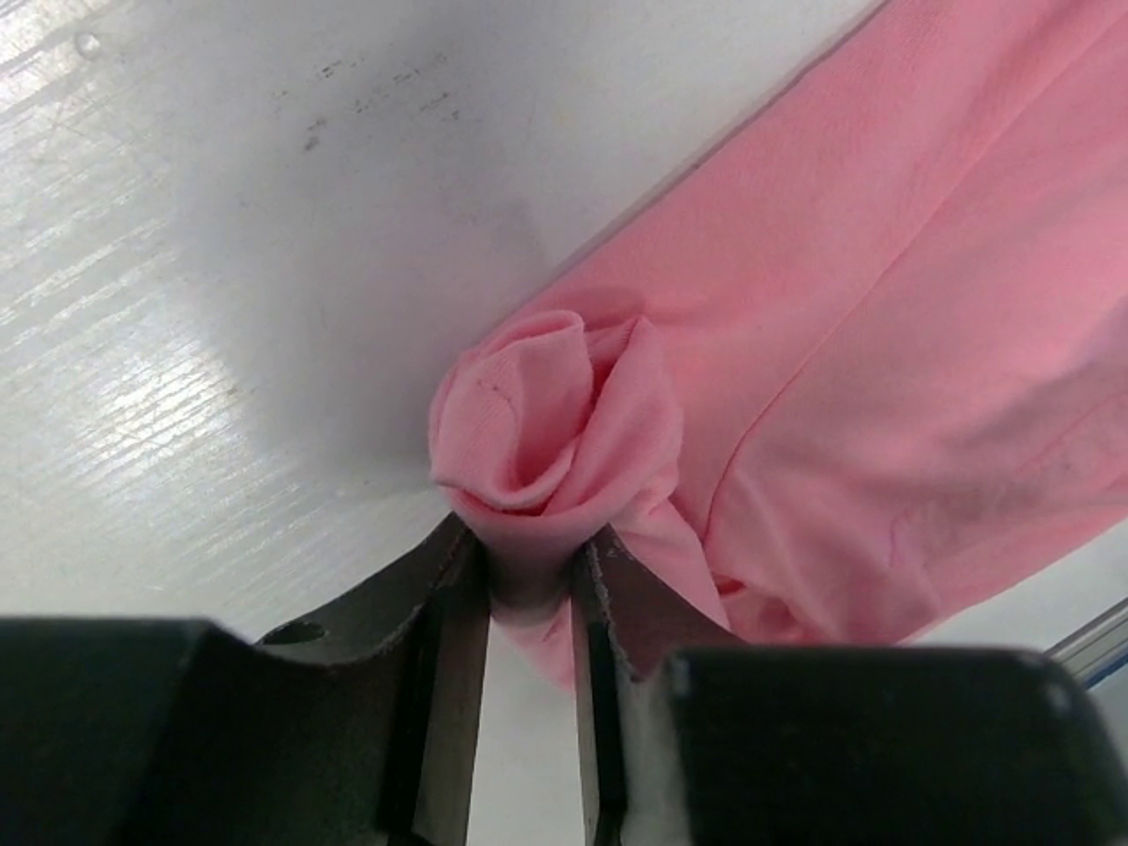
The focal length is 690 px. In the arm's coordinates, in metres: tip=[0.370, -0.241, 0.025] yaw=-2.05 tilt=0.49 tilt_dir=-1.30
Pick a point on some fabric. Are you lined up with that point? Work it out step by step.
Fabric: at (832, 383)
Going straight down, the gripper lands at: (534, 509)
Error right in the picture ≈ 0.083 m
Error up in the picture ≈ 0.011 m
Picture right, in the arm's axes = (cos(yaw), sin(yaw)) = (cos(-2.05), sin(-2.05)) = (-0.461, -0.887)
Picture up, in the arm's axes = (-sin(yaw), cos(yaw)) = (0.887, -0.461)
Move = error right × picture right + error up × picture up = 0.083 × (-0.461, -0.887) + 0.011 × (0.887, -0.461) = (-0.029, -0.079) m
Target = tip + move = (0.370, -0.241) + (-0.029, -0.079) = (0.341, -0.320) m
Distance to move = √((-0.029)² + (-0.079)²) = 0.084 m
Lined up (within 0.02 m)? 0.084 ≥ 0.02, so no
